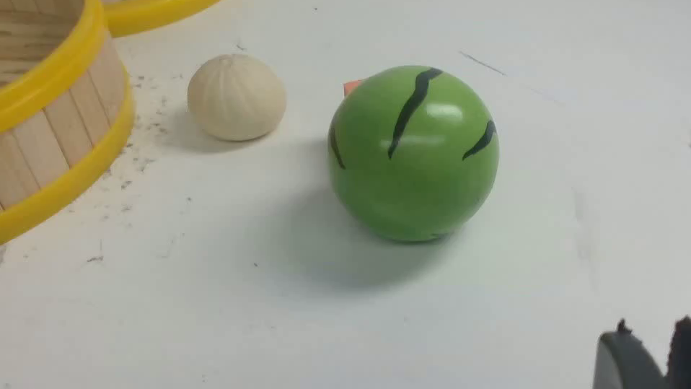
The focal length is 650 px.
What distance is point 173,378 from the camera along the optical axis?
10.15 inches

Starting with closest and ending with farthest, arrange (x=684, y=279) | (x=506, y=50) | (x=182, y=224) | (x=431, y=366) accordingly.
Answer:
(x=431, y=366), (x=684, y=279), (x=182, y=224), (x=506, y=50)

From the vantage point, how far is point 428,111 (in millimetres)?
258

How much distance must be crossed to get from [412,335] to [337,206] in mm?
86

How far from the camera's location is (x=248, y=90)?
357 mm

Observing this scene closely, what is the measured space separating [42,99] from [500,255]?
0.722ft

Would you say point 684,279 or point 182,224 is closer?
point 684,279

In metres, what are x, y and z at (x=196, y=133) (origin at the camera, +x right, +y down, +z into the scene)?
(-0.085, -0.034, 0.384)

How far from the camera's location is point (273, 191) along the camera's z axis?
1.111 feet

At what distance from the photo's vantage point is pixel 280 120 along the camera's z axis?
1.274ft

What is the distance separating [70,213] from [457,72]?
0.236m

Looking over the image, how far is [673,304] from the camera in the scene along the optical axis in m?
0.262

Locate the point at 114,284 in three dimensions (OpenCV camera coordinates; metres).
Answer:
(-0.103, 0.040, 0.300)

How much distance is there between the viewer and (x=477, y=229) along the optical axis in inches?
12.01

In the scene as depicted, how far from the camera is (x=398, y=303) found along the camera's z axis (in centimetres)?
27.6

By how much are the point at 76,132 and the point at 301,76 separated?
0.465 ft

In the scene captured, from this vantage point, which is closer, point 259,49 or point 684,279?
point 684,279

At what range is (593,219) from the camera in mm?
303

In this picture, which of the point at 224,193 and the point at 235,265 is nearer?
the point at 235,265

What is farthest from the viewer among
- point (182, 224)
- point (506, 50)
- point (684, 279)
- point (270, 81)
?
point (506, 50)

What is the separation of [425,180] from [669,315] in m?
0.115

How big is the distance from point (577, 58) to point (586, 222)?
15.3cm

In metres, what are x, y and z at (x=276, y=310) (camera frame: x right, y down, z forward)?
(-0.029, 0.049, 0.279)
